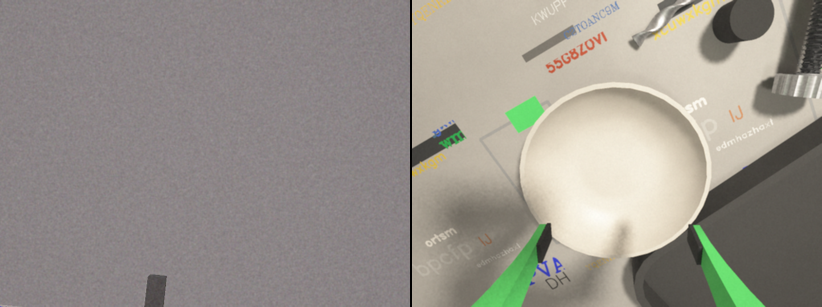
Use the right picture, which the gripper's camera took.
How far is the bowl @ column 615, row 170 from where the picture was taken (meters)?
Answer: approx. 0.212 m
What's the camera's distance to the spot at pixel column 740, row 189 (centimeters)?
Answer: approx. 20.1 cm
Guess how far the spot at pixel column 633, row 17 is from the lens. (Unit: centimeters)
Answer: approx. 18.1 cm
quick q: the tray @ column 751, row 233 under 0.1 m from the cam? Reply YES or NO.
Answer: NO
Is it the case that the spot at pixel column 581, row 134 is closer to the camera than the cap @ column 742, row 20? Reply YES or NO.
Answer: NO
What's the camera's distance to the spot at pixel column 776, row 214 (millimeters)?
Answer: approx. 229 mm
